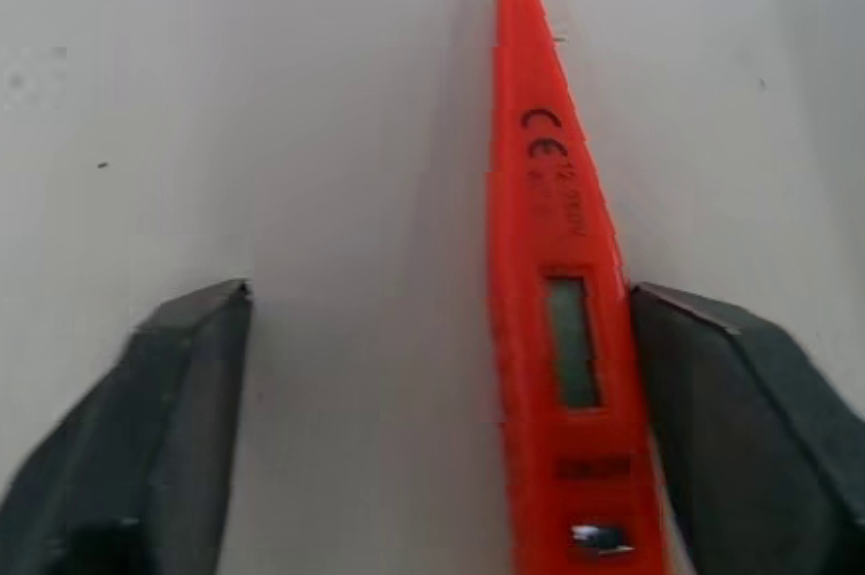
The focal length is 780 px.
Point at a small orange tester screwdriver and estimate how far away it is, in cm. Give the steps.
Location: (586, 515)
Edge pixels: (492, 312), (626, 297)
Size in the image = sqrt((626 - 492)^2 + (312 - 297)^2) = 135 px
True size: about 1.6 cm
Depth = focal length * true size / size in the image = 780 * 1.6 / 135 = 9.2 cm
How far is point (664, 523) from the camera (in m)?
0.093
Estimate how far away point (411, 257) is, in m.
0.106
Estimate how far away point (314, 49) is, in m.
0.116
